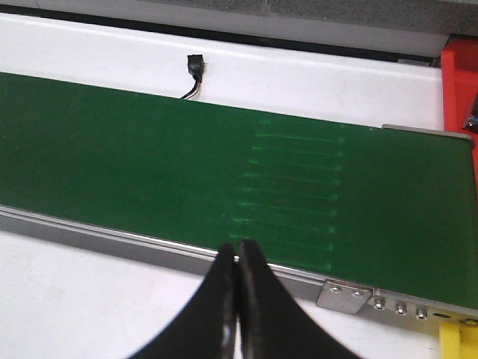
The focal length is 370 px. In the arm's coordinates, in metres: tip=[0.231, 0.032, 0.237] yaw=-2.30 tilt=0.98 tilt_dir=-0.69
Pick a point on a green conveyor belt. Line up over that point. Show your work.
Green conveyor belt: at (369, 206)
Where the gripper would land: (262, 358)
Gap right in the picture: about 0.091 m
Gap up in the picture: about 0.107 m
Picture right, in the arm's axes = (cos(yaw), sin(yaw)) = (cos(-2.30), sin(-2.30)) = (-0.666, -0.746)
Picture up, in the arm's axes = (-sin(yaw), cos(yaw)) = (0.746, -0.666)
Move = gap right * picture right + gap up * picture up = 0.091 * (-0.666, -0.746) + 0.107 * (0.746, -0.666) = (0.019, -0.139) m
Goal = tip + move = (0.231, 0.032) + (0.019, -0.139) = (0.250, -0.107) m
Distance to move = sqrt(0.019^2 + (-0.139)^2) = 0.140 m
Lined up to begin with (within 0.02 m)? 0.140 >= 0.02, so no
